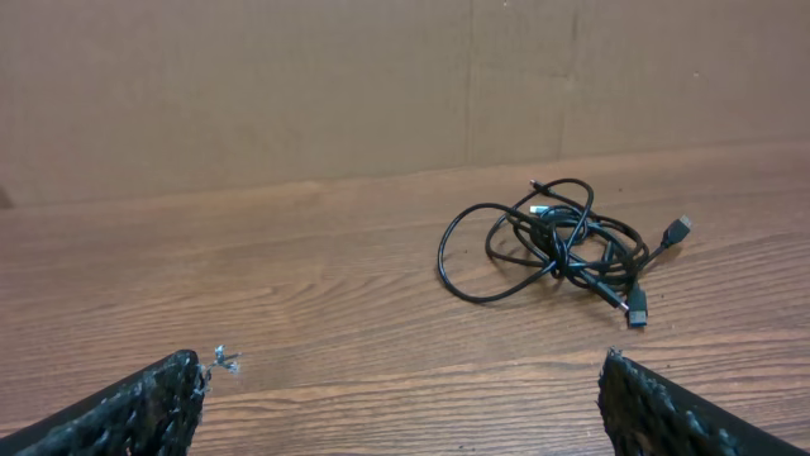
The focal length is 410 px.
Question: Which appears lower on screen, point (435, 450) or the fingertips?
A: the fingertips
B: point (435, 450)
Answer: B

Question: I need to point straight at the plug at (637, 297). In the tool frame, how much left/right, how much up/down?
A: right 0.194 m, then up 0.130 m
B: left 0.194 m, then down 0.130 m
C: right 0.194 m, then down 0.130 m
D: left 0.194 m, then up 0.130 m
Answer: C

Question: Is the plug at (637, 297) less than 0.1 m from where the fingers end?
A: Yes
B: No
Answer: B

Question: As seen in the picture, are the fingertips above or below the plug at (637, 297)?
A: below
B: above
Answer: A

